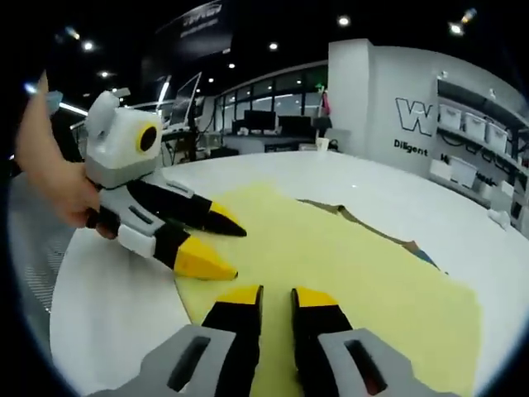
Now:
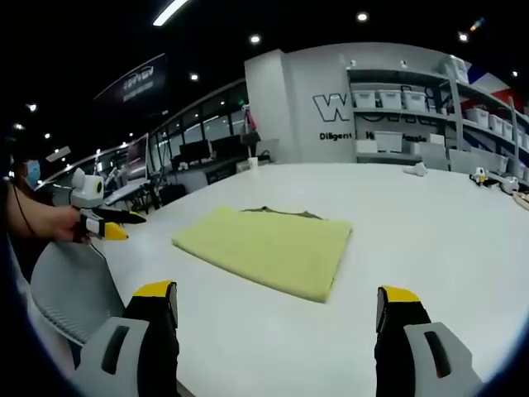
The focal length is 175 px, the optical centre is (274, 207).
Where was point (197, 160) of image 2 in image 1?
[259, 130]
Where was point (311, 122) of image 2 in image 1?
[388, 125]
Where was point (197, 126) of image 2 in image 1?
[268, 99]
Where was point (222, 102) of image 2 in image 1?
[299, 82]
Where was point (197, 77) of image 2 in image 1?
[276, 46]
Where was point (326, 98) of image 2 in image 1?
[409, 105]
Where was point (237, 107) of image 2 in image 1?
[314, 89]
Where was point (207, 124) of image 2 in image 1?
[278, 100]
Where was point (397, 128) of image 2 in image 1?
[473, 161]
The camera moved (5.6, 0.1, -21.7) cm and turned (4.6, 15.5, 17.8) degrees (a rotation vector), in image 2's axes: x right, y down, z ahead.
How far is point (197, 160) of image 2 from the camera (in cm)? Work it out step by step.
Match in image 1: (259, 130)
Lens distortion: too large to triangulate
Estimated depth ≈ 289.3 cm
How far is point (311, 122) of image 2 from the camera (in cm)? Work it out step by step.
Match in image 1: (388, 125)
Lens distortion: too large to triangulate
Estimated depth ≈ 254.3 cm
